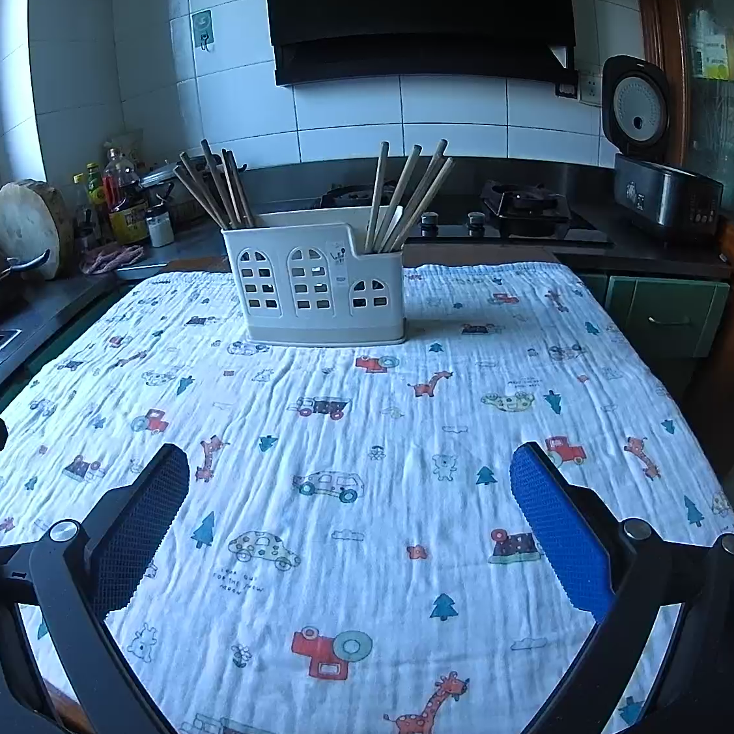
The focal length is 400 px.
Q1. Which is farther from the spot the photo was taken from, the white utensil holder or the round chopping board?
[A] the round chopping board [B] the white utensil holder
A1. A

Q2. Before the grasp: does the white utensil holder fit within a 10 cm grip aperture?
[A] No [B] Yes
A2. A

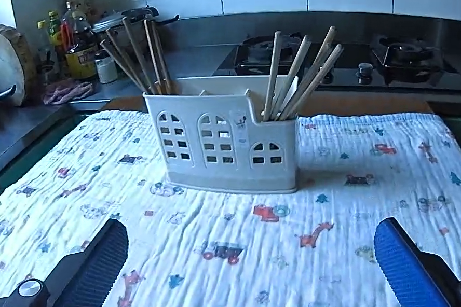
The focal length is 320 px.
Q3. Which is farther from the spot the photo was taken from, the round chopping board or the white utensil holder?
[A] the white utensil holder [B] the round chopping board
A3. B

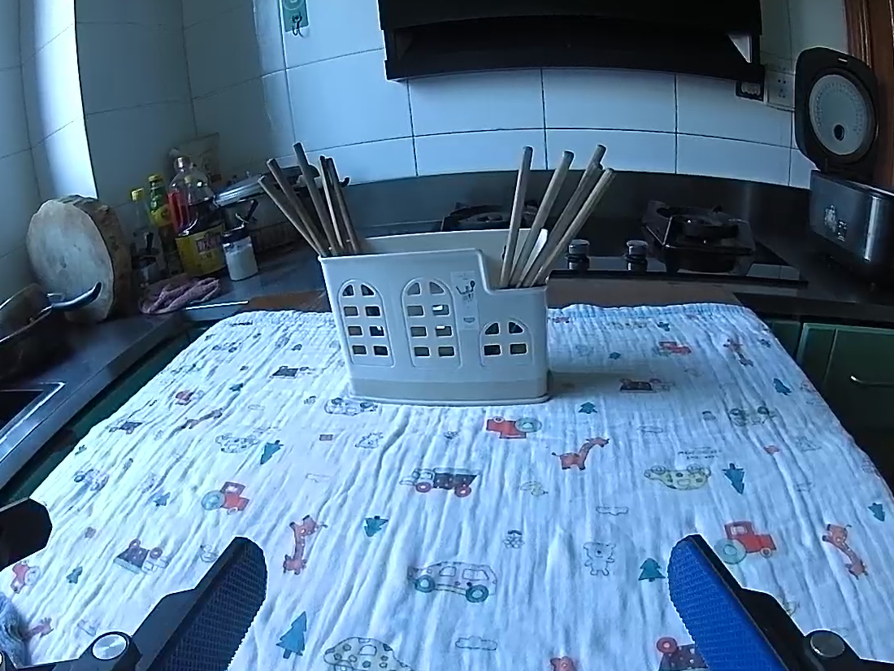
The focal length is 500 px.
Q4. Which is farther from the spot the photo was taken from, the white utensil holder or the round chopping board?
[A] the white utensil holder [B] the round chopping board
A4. B

